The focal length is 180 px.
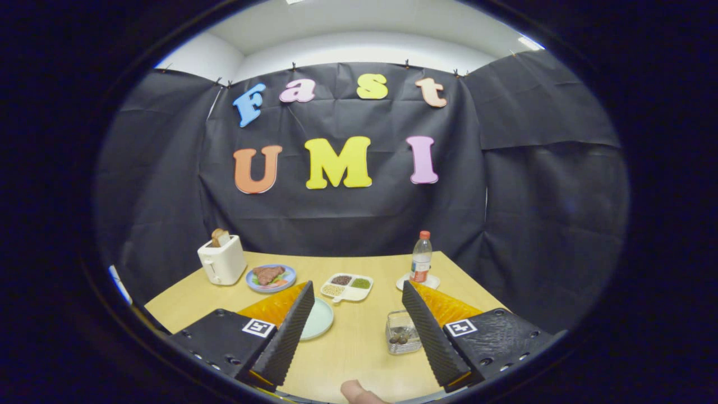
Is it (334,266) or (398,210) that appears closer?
(334,266)

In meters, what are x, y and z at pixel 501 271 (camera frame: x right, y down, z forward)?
(0.770, 0.420, 0.726)

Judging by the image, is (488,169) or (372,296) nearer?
(372,296)

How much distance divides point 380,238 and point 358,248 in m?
0.141

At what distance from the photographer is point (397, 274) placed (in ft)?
2.165

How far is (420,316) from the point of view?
0.090 metres

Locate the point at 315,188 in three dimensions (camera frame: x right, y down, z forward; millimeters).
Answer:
(-262, -107, 947)

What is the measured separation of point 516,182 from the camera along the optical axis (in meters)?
0.660

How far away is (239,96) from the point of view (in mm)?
776

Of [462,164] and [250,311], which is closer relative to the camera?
[250,311]

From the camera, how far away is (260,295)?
461mm

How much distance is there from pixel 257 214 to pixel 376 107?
3.209ft

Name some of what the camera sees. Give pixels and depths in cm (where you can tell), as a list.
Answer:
- bottle [422,258]: 50.5 cm
- pale green plate [320,320]: 37.4 cm
- wire cutlery holder [401,333]
- white toaster [222,259]: 44.2 cm
- wooden table [359,359]
- blue plate [252,284]: 50.7 cm

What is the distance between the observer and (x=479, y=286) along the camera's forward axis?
0.468 meters

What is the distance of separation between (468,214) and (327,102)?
1.110 metres

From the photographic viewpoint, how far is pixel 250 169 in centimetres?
87.3

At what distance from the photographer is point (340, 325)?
36.7 centimetres

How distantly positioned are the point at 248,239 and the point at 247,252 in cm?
11.4
